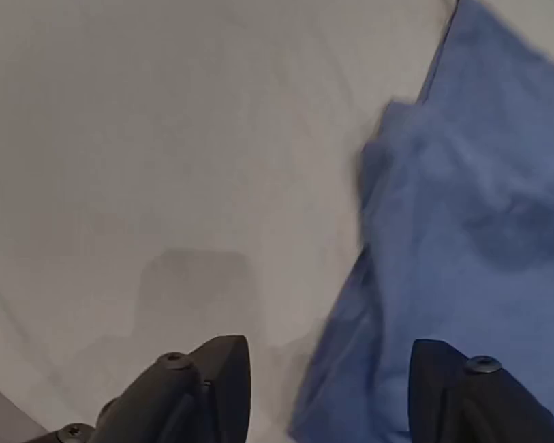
The camera sees the point at <356, 71> at a depth of 230 mm.
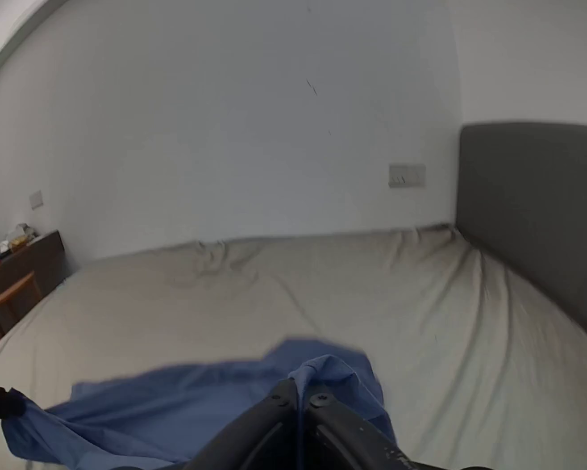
The camera sees the point at <164, 356> at a depth of 470 mm.
